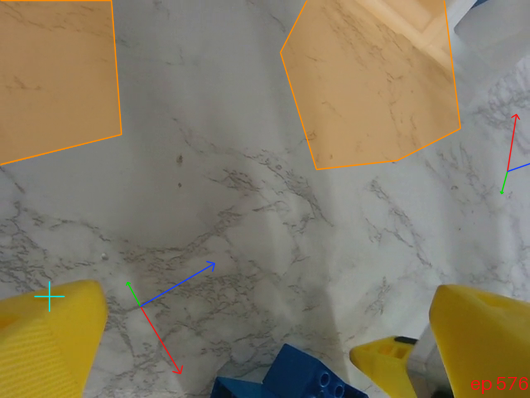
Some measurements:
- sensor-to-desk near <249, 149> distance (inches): 9.5
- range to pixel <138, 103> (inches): 7.9
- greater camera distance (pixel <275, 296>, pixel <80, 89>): pixel <275, 296>
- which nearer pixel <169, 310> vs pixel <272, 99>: pixel <169, 310>
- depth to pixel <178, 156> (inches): 8.4
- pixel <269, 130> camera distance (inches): 10.0
